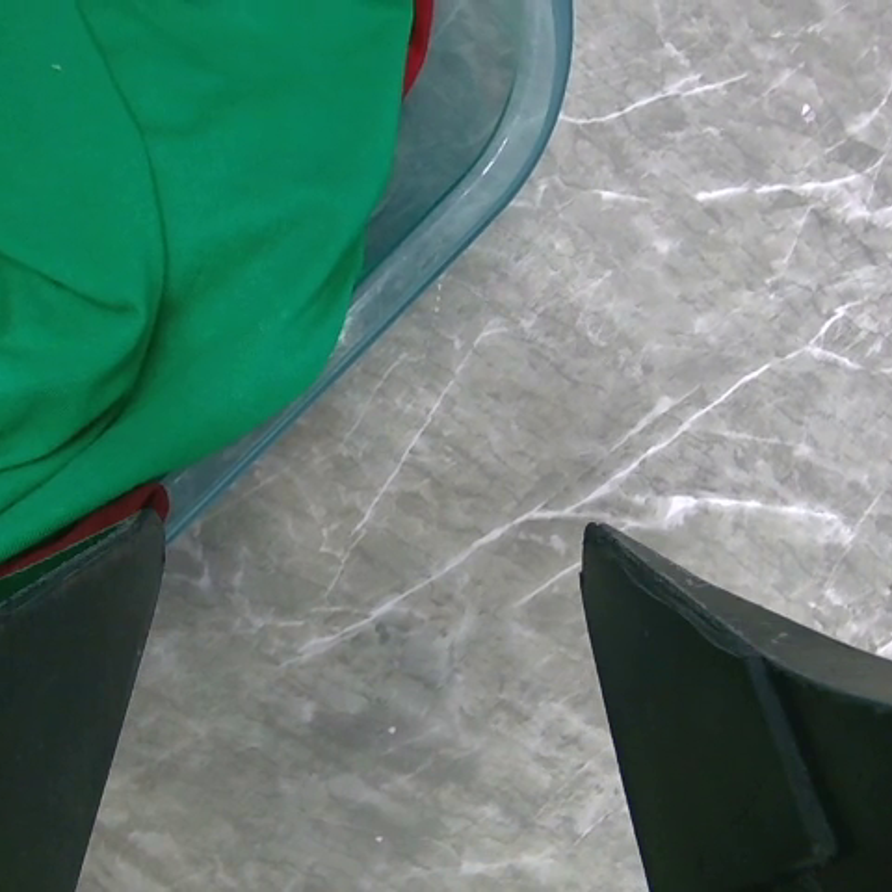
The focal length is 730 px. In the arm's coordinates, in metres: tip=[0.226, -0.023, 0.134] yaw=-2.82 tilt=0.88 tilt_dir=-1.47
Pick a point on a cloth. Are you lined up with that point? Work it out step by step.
Cloth: at (90, 212)
Where the gripper would land if it went straight down: (296, 488)
Gap right in the image ~ -0.060 m
Gap up in the image ~ 0.073 m
Image right, in the arm's axes = (cos(yaw), sin(yaw)) = (cos(-2.82), sin(-2.82)) = (-0.949, -0.316)
Image up, in the arm's axes = (-sin(yaw), cos(yaw)) = (0.316, -0.949)
Move = gap right * image right + gap up * image up = -0.060 * (-0.949, -0.316) + 0.073 * (0.316, -0.949) = (0.080, -0.050) m
Goal = tip + move = (0.226, -0.023) + (0.080, -0.050) = (0.306, -0.073) m
Distance to move = sqrt(0.080**2 + (-0.050)**2) = 0.094 m
Lined up (within 0.02 m)? 0.094 >= 0.02, so no
